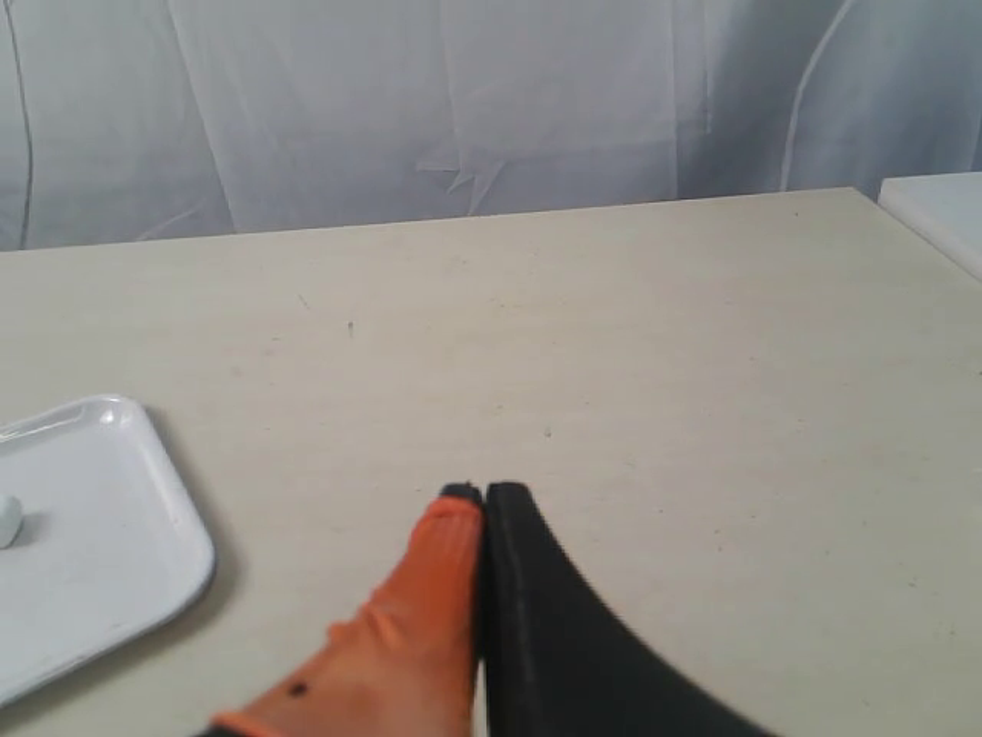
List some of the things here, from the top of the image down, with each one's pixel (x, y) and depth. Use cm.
- white plastic sheet: [121, 120], 77.1 cm
- white tray: [112, 544], 36.9 cm

